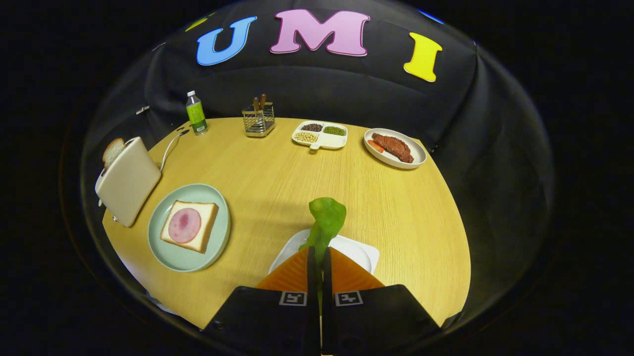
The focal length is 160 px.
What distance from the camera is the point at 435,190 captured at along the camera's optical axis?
348 mm

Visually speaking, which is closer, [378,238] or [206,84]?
[378,238]

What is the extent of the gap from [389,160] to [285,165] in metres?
0.262

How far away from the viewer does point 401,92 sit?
50.5 cm

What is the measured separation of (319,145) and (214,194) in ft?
0.960

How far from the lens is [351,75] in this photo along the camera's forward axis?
480 millimetres

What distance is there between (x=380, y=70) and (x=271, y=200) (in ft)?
2.112

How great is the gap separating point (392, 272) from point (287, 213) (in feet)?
0.699

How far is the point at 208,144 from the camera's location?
1.458 ft

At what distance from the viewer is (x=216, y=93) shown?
537mm

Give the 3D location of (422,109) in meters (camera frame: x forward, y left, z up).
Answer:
(0.549, -0.452, 0.389)

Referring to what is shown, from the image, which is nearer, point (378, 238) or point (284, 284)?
point (284, 284)

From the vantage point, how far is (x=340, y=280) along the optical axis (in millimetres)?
88

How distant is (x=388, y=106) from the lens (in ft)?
1.867

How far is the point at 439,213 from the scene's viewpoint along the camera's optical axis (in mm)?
293

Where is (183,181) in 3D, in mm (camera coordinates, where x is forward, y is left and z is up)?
(309, 360, 10)

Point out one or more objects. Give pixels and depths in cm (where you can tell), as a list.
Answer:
- round pale-wood table (277, 173): 35.8 cm
- bread (189, 226): 20.2 cm
- greens (326, 220): 14.9 cm
- white tray (364, 253): 21.1 cm
- wire cutlery holder (258, 121)

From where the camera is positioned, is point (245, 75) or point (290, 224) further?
point (245, 75)
